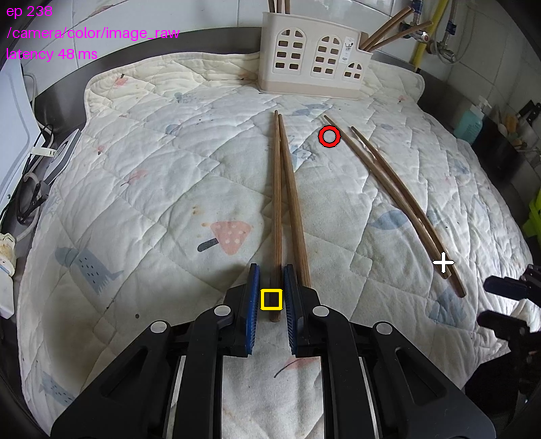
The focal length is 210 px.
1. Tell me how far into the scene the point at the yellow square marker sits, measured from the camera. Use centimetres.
11.5
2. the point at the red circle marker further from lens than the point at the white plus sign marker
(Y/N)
Y
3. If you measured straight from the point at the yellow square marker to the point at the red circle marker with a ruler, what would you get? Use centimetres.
19.3
